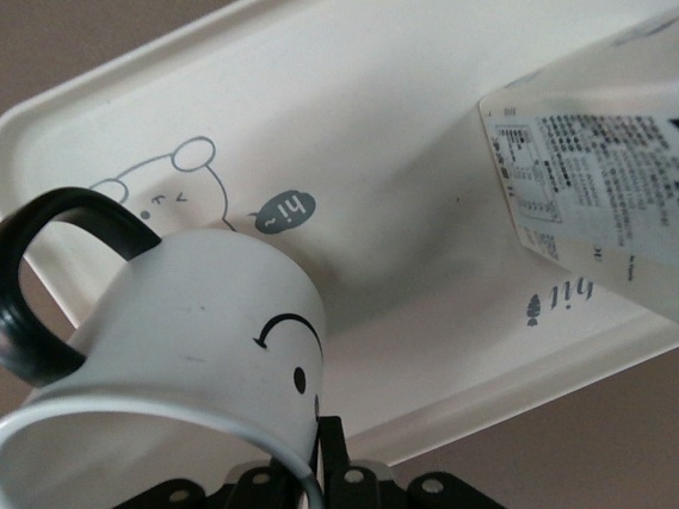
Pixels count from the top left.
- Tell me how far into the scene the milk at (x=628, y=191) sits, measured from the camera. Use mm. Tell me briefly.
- The camera is separated from the milk at (x=628, y=191) by 133mm.
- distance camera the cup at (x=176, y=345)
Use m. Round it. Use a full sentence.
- From the viewpoint of this photo, the cup at (x=176, y=345) is 0.12m away.
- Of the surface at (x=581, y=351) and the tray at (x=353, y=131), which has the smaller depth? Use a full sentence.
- In this photo, of the surface at (x=581, y=351) and the tray at (x=353, y=131), the one closer to the camera is the tray at (x=353, y=131).
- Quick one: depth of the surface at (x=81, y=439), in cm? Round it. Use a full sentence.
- The camera sees the surface at (x=81, y=439) at a depth of 16cm.
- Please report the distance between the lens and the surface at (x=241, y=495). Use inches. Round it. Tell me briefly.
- The camera is separated from the surface at (x=241, y=495) by 4in.
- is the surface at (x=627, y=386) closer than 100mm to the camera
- No
